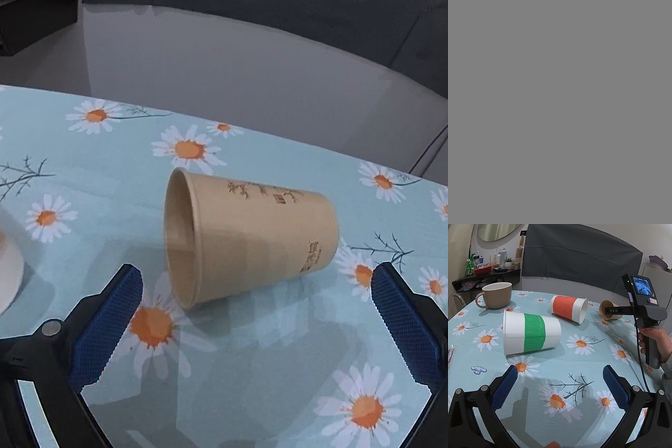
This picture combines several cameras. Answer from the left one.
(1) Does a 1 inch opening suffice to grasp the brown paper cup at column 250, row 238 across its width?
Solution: No.
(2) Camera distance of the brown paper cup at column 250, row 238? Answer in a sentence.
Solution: The picture puts the brown paper cup at column 250, row 238 at a depth of 5.1 inches.
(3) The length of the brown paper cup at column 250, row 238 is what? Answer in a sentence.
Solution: The actual length of the brown paper cup at column 250, row 238 is close to 3.9 inches.
